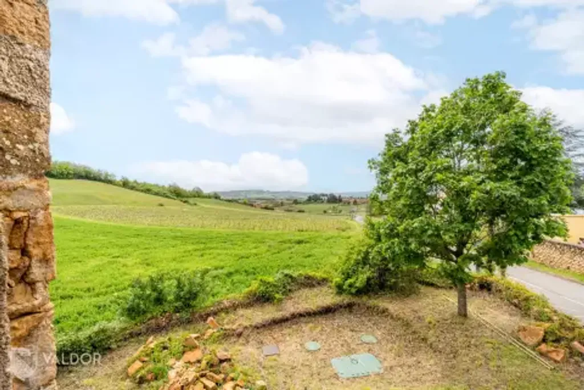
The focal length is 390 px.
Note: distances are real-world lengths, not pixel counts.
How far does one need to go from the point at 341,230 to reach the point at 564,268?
1220cm

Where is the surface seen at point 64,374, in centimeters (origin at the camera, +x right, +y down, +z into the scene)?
(-433, 340, 733)

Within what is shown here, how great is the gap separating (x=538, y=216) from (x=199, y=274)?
760cm

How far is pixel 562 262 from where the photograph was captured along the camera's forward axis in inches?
631

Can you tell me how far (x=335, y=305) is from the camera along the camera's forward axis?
10.1 meters

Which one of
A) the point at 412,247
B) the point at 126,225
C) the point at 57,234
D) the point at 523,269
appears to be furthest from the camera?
the point at 126,225

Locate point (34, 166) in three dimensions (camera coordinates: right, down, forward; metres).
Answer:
(-1.34, -0.15, 2.01)

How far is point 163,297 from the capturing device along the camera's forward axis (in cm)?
902

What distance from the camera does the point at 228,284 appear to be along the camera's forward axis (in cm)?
1273

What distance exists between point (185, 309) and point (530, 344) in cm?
746

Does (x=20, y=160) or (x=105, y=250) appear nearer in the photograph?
(x=20, y=160)

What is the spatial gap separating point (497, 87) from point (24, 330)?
905 cm

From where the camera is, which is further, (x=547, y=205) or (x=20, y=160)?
(x=547, y=205)

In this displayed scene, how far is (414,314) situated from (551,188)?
4085 millimetres

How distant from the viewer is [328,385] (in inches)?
262

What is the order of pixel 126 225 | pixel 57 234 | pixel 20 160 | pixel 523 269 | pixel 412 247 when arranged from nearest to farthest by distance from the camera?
pixel 20 160, pixel 412 247, pixel 523 269, pixel 57 234, pixel 126 225

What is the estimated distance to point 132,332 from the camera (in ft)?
28.8

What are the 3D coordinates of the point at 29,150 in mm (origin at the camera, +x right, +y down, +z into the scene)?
(-1345, -228, 1979)

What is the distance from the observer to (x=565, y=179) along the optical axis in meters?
7.54

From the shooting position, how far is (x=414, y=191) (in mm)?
7906

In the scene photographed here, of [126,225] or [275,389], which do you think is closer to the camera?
[275,389]

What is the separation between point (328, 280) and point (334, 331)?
9.26ft

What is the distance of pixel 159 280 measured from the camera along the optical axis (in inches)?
354
